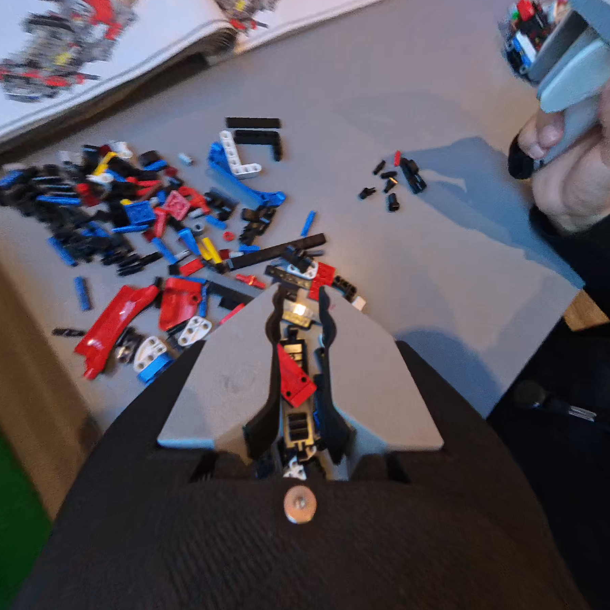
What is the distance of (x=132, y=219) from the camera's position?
202 mm

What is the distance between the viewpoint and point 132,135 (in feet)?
0.725

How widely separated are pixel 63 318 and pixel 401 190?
30.4cm

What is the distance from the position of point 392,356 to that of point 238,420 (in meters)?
0.051

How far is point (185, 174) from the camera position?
22.6 centimetres

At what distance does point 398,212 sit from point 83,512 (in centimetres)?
28.9

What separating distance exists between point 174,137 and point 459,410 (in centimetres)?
27.2

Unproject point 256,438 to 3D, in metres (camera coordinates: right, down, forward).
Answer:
(-0.012, 0.035, 0.070)

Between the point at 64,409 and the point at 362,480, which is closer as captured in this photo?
the point at 362,480

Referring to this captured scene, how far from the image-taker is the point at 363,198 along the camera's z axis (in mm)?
262

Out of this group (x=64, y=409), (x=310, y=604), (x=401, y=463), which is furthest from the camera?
(x=64, y=409)

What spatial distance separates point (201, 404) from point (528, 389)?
1.043ft

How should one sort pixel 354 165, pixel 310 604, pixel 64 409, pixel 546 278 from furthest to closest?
pixel 546 278, pixel 354 165, pixel 64 409, pixel 310 604

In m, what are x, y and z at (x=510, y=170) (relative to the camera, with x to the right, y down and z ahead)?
(0.204, -0.133, 0.278)

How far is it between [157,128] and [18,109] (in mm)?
84

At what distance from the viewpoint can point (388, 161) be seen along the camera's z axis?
0.278m

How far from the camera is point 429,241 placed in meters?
0.274

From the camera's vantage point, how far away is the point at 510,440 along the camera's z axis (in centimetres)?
25.5

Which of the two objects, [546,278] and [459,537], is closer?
[459,537]

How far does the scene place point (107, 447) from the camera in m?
0.061

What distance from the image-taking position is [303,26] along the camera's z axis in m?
0.273

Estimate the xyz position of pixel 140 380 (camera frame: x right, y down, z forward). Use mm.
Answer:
(-111, 51, 184)

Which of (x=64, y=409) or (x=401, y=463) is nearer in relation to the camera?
(x=401, y=463)
